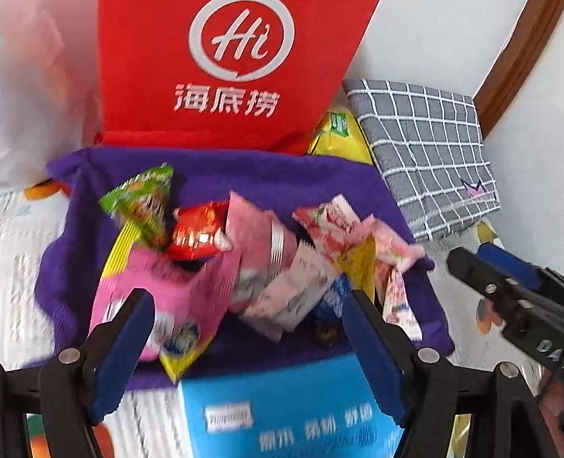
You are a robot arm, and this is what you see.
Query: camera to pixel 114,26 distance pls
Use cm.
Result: about 16.1 cm
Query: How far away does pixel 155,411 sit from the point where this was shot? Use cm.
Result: about 17.9 cm
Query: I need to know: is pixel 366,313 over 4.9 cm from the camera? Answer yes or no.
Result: yes
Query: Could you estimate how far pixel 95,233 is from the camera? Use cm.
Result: about 22.4 cm
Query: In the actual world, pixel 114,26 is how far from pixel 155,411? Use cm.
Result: about 28.1 cm
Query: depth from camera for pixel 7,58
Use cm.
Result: about 11.9 cm
